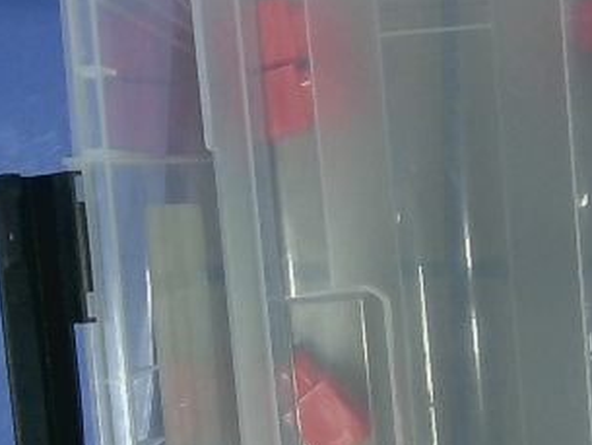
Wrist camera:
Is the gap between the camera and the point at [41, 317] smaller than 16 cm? no
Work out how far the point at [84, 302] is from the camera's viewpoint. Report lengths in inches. about 12.3 in
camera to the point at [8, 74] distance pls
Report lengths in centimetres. about 48.1 cm
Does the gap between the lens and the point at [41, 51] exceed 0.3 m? yes
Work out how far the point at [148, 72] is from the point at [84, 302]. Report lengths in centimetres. about 9.5 cm
